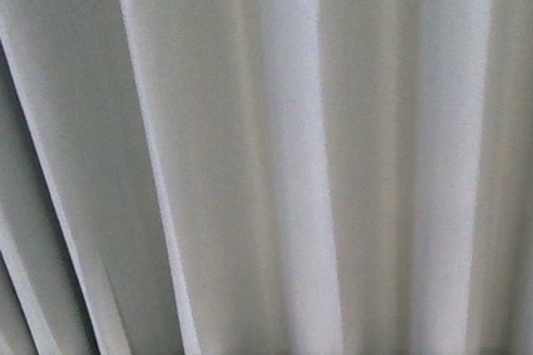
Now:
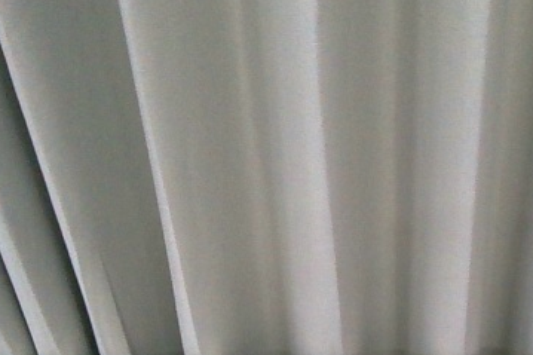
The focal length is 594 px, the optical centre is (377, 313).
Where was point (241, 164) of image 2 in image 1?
[242, 163]
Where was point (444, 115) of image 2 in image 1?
[446, 115]
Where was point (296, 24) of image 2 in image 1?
[298, 23]
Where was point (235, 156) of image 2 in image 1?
[236, 156]
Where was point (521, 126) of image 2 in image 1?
[523, 127]
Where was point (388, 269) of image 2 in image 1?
[389, 269]
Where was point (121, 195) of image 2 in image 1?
[121, 194]
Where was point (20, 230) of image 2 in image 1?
[20, 229]
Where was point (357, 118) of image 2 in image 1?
[358, 117]
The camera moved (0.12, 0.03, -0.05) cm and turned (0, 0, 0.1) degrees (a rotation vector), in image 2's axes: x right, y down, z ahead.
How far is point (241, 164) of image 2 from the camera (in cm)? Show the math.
In image 1: (242, 163)
Lens distortion: small
With the camera's turn undone = (242, 163) rotated by (0, 0, -0.1) degrees = (242, 163)
Disparity in x = 242 - 241 = 1 px, too small to triangulate
Estimated depth ≈ 61.5 cm
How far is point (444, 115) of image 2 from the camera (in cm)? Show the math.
In image 1: (446, 115)
Lens distortion: small
With the camera's turn undone = (446, 115) rotated by (0, 0, -0.1) degrees = (446, 115)
Disparity in x = 446 - 444 = 2 px, too small to triangulate
Estimated depth ≈ 55.7 cm
